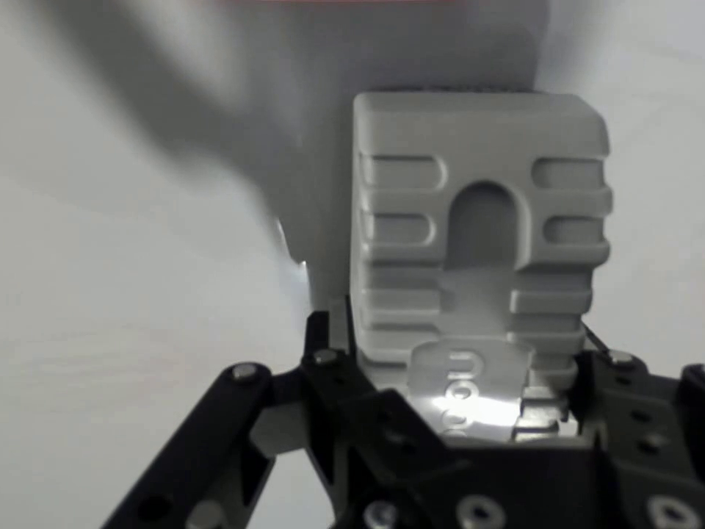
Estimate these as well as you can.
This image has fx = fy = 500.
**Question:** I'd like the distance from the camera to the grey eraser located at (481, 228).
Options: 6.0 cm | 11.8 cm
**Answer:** 11.8 cm

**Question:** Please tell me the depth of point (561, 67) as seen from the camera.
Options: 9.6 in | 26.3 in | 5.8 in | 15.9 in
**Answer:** 5.8 in

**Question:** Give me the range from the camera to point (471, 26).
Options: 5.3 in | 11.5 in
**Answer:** 5.3 in

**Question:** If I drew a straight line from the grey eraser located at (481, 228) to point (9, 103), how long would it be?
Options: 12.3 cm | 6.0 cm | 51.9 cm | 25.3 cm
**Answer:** 12.3 cm

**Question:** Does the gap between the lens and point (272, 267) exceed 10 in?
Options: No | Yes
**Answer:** No

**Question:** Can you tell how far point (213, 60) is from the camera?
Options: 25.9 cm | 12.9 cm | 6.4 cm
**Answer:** 12.9 cm

